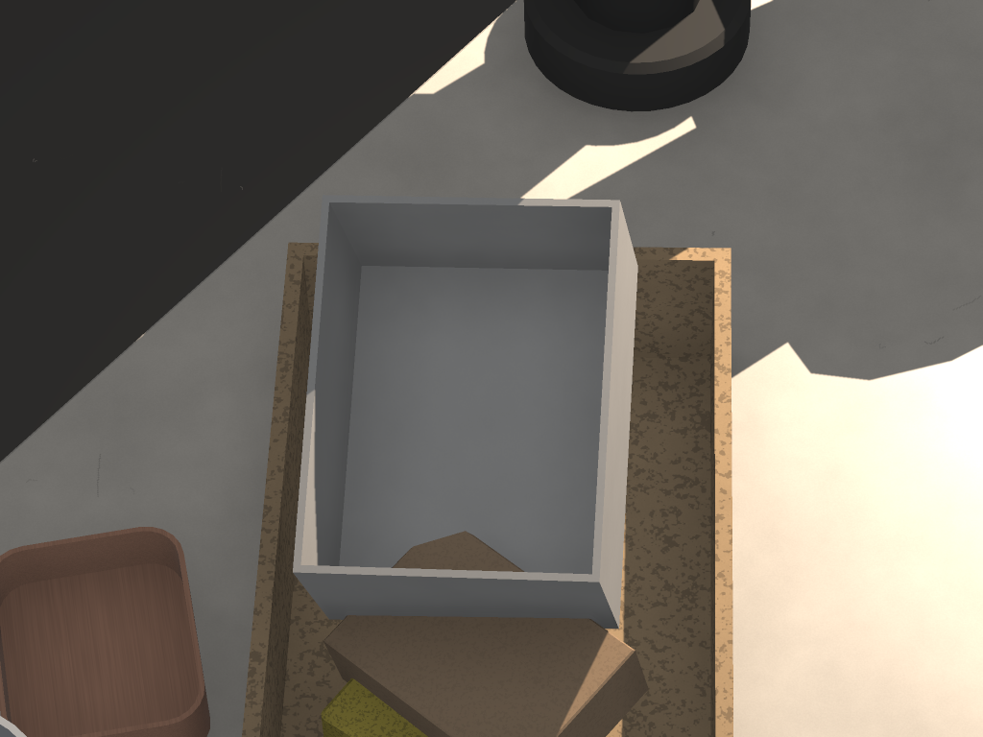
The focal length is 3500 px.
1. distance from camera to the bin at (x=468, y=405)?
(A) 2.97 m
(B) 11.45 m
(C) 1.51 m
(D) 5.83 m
C
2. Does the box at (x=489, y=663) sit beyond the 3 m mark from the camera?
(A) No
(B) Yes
A
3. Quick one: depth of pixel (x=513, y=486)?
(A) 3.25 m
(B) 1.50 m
B
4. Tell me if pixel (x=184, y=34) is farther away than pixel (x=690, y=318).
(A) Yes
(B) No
A
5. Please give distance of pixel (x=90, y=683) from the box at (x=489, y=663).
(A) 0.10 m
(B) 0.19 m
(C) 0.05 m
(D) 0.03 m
B
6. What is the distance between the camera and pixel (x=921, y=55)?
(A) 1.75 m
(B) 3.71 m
A
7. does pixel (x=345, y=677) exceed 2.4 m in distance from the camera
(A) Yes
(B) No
B
